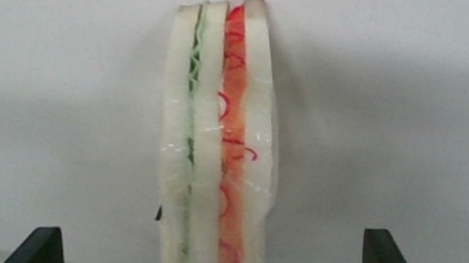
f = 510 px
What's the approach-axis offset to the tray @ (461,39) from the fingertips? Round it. About 0.12 meters.
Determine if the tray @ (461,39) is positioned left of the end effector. No.
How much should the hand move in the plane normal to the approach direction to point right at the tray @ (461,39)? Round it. 0.12 meters right / 0.05 meters up.
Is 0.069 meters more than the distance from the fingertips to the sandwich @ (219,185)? Yes.
